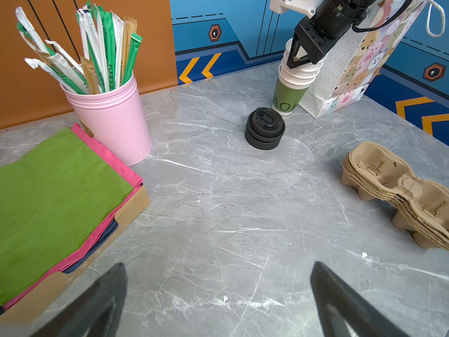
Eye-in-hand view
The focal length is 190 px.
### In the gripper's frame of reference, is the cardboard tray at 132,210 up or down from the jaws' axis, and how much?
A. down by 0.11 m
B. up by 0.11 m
A

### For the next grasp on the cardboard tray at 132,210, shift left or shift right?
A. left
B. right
A

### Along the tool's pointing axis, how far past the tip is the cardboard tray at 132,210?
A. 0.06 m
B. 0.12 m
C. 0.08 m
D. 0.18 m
D

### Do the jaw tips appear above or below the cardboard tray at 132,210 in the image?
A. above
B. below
B

